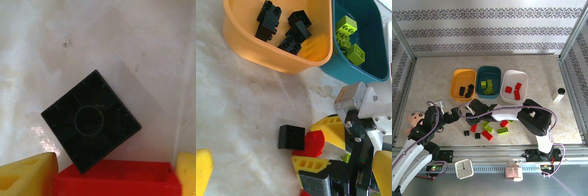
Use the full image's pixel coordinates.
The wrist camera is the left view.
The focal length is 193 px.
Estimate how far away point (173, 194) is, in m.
0.07
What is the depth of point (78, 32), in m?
0.11
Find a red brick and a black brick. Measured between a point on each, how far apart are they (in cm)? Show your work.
Red brick: at (115, 185), depth ~ 6.7 cm
Black brick: at (91, 120), depth ~ 8.2 cm
Offset across the image ~ 2.3 cm
Depth offset = 8.2 - 6.7 = 1.5 cm
Straight-line distance = sqrt(offset across the image**2 + depth offset**2) = sqrt(2.3**2 + 1.5**2) = 2.7 cm
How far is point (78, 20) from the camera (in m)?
0.11
